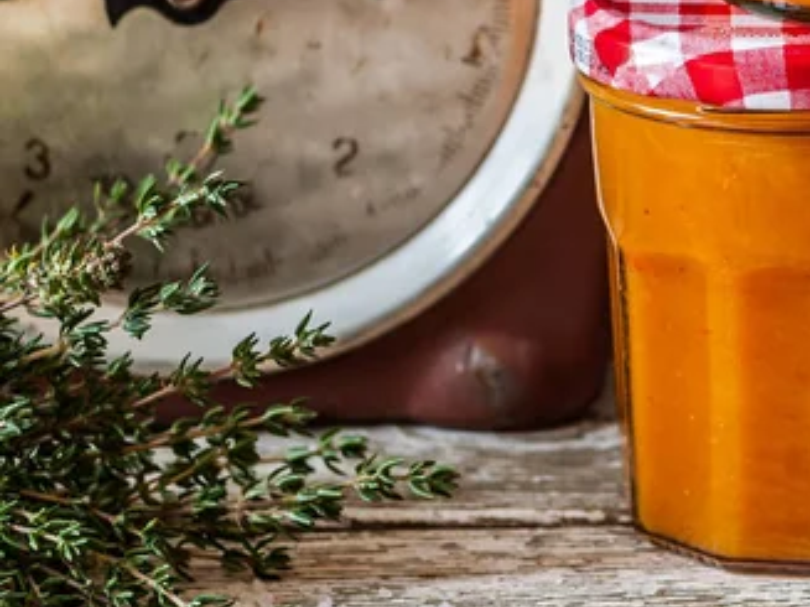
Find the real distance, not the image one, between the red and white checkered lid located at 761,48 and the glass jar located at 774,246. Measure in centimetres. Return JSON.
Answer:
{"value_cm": 3.6}
